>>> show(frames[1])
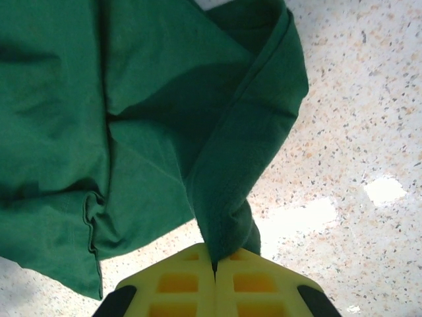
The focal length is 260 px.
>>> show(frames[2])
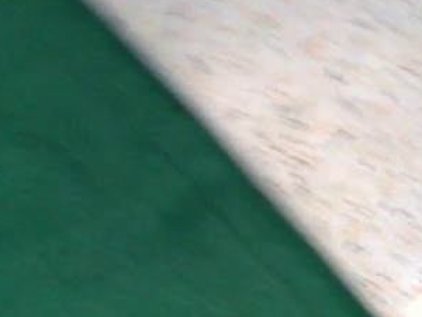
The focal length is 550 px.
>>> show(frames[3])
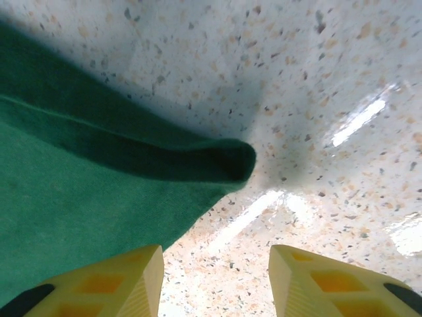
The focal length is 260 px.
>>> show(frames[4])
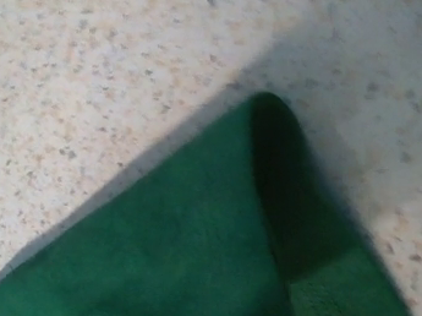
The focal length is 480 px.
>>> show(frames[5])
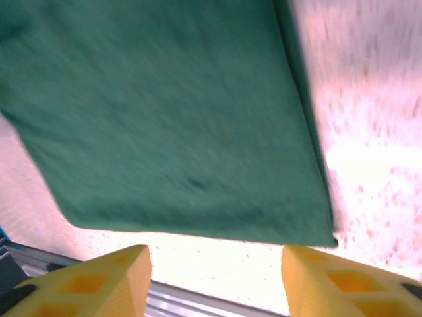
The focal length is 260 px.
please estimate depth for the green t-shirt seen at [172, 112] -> 19.3 cm.
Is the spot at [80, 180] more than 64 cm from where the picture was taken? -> No.
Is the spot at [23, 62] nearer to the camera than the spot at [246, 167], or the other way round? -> The spot at [246, 167].
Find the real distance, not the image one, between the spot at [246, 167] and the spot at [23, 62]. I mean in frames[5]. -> 23.6 cm.
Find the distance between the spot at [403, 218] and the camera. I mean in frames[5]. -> 15.1 cm.
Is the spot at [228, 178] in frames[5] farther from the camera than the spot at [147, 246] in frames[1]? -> No.
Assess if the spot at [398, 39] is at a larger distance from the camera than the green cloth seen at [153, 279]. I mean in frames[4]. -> No.
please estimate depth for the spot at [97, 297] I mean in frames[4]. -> 20.0 cm.
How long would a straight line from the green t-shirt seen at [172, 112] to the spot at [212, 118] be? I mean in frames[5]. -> 3.4 cm.
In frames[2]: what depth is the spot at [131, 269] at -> 23.9 cm.
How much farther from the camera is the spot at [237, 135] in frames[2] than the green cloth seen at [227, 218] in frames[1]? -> 14.5 cm.
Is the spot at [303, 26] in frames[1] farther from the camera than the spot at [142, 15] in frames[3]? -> Yes.
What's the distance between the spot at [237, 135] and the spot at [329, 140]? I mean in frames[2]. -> 3.7 cm.
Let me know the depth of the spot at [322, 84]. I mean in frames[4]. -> 13.9 cm.
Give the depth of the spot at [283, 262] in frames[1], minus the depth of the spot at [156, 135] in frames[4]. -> 5.5 cm.
